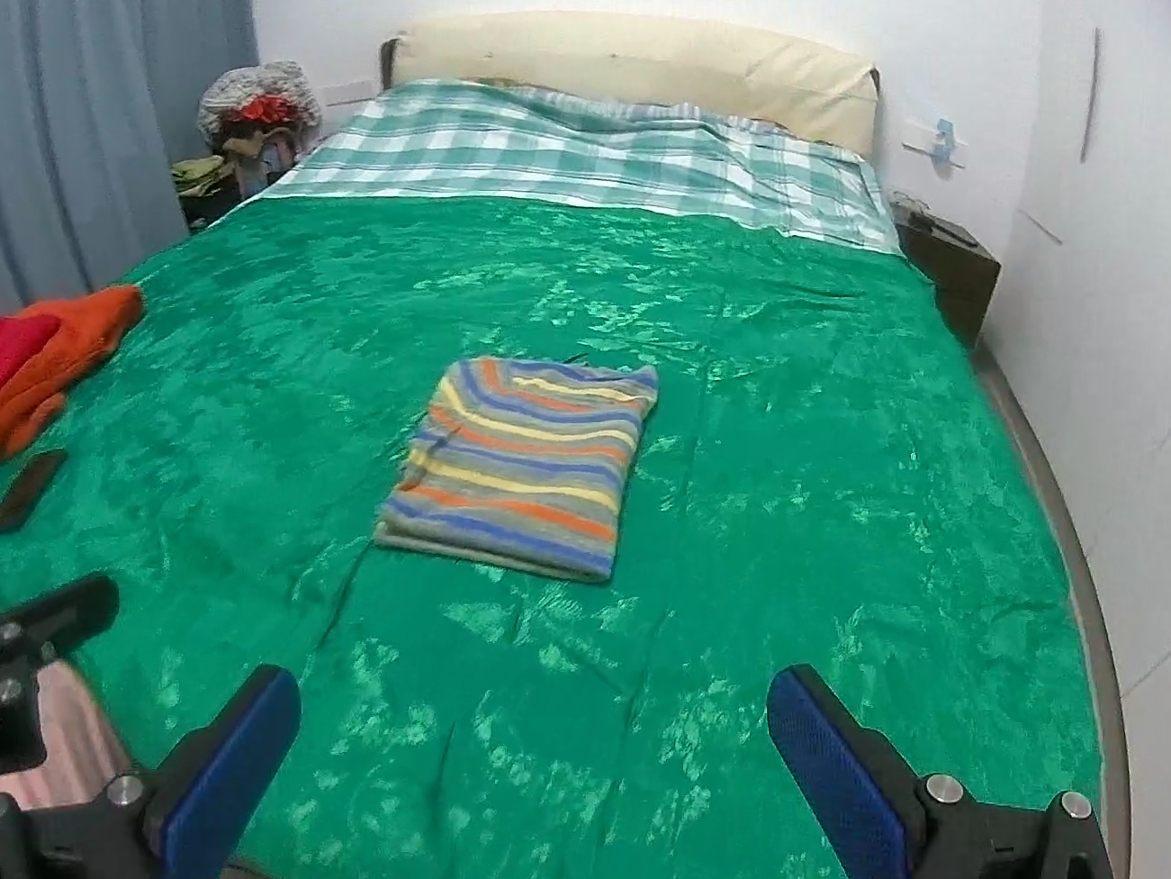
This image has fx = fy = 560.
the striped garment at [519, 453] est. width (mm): 211
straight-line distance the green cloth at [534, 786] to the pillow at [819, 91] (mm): 1959
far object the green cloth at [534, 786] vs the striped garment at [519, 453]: striped garment
